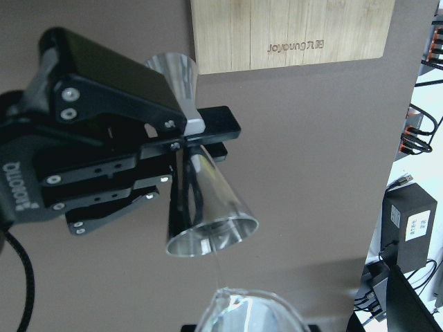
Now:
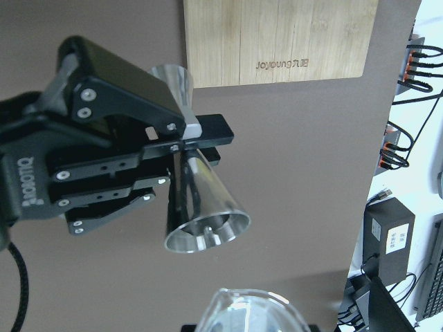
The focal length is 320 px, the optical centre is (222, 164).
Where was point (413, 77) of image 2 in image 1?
[438, 56]
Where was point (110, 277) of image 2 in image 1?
[124, 265]
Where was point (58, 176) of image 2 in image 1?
[48, 180]
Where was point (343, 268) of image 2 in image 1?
[360, 256]
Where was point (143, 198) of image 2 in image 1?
[146, 196]
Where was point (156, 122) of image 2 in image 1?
[153, 120]
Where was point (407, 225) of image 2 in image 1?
[428, 211]
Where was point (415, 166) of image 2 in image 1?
[438, 151]
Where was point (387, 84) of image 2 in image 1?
[410, 64]
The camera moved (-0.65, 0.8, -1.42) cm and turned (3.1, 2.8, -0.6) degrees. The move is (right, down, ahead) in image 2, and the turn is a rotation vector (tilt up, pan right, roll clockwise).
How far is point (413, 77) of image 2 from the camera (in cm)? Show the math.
In image 1: (438, 56)
Lens distortion: small
Without the rotation = (438, 56) rotated by (-3.1, -2.8, 0.6) degrees = (414, 80)
Disparity in y = 80 - 77 = 3 px, too small to triangulate
Estimated depth ~ 55.9 cm
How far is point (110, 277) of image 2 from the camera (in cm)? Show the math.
In image 1: (124, 265)
Lens distortion: small
Without the rotation = (124, 265) rotated by (-3.1, -2.8, 0.6) degrees = (103, 285)
Disparity in y = 285 - 277 = 8 px, too small to triangulate
Estimated depth ~ 55.4 cm
